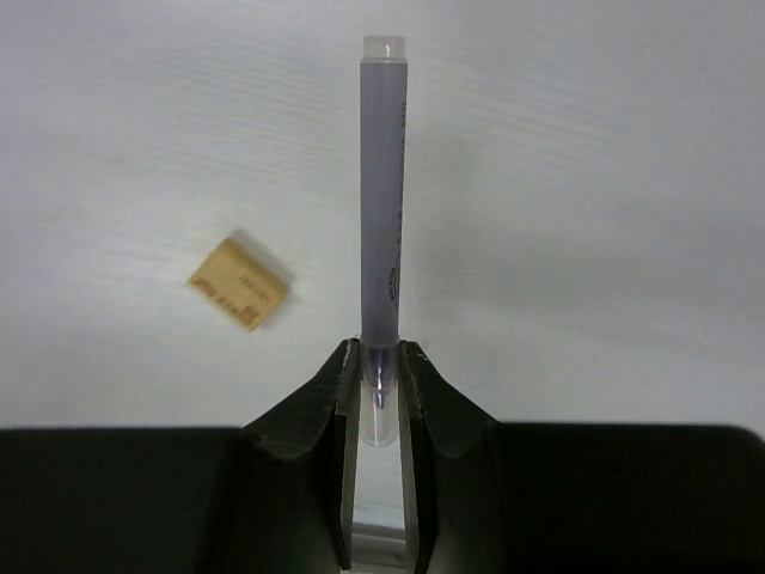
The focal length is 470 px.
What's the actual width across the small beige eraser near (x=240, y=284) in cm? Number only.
2.2
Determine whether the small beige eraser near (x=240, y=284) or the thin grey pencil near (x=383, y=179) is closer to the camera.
thin grey pencil
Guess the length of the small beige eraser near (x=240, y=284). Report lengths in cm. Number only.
3.2
